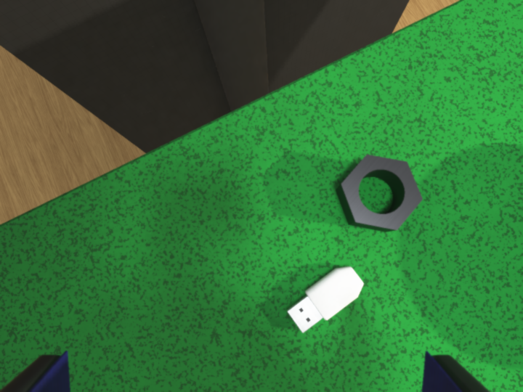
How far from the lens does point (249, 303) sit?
0.566 ft

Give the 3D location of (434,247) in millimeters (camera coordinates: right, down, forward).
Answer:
(84, 25, 173)

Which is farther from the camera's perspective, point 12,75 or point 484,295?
point 12,75

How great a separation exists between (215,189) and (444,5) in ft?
3.948

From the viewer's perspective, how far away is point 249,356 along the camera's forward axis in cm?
16.9

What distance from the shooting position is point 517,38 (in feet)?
0.614

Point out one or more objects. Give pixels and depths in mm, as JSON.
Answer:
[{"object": "plug", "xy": [326, 297], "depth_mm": 163}, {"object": "nut", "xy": [398, 185], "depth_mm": 168}]

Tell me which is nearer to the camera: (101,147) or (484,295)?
(484,295)

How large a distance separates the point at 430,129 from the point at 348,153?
0.143ft

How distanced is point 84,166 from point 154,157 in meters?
0.978

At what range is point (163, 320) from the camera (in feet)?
0.568

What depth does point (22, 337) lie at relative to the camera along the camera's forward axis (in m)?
0.175

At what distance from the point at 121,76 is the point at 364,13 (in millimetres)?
472

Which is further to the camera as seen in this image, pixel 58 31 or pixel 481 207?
pixel 58 31

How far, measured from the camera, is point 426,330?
16.7 centimetres

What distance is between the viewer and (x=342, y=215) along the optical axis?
0.581ft

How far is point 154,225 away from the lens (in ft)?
0.593

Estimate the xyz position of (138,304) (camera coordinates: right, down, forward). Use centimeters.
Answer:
(-6.1, 5.4, 17.5)
